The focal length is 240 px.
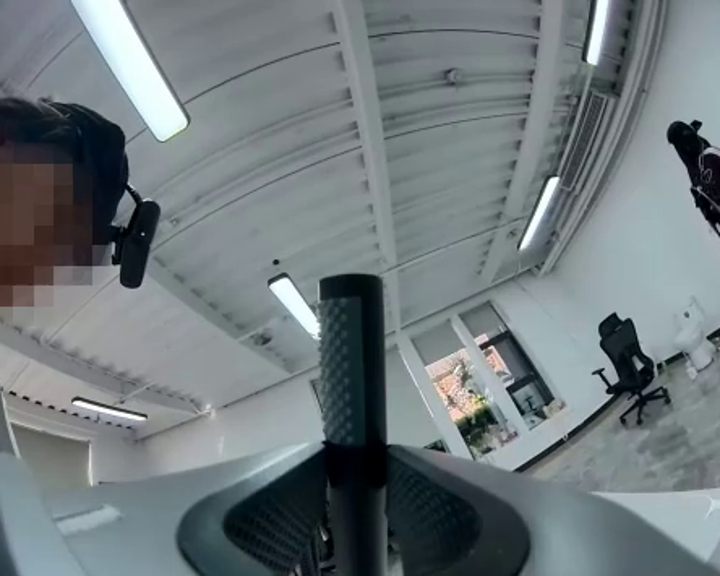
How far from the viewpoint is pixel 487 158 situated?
6.993 feet

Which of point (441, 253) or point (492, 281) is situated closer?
point (441, 253)

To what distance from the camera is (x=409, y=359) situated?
3.580 meters

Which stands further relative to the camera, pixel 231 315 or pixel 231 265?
pixel 231 315

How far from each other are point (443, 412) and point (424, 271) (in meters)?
1.968

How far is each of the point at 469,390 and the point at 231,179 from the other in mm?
3735

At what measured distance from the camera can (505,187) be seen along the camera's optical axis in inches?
98.95

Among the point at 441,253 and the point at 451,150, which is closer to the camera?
the point at 451,150

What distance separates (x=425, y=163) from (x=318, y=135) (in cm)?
93.7

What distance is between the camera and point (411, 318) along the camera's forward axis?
3.753 m

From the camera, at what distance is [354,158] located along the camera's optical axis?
173.4cm

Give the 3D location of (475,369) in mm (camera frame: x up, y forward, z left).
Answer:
(-1183, 3325, -1760)

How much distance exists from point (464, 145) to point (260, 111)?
1.641 metres

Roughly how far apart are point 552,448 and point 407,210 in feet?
11.657

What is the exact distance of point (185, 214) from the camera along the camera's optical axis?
149.9 centimetres

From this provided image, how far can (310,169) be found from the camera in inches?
66.02

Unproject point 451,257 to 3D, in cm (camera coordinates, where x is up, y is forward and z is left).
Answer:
(42.7, 314.2, -120.5)

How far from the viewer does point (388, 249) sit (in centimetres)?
234.5

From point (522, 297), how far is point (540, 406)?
180.4 centimetres

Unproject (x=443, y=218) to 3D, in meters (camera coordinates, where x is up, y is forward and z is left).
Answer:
(0.769, 2.572, -0.895)

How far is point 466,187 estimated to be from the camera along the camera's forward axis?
234.4 centimetres

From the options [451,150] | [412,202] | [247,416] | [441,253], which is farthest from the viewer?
[247,416]

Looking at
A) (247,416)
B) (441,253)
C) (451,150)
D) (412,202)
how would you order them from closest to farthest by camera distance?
1. (451,150)
2. (412,202)
3. (441,253)
4. (247,416)
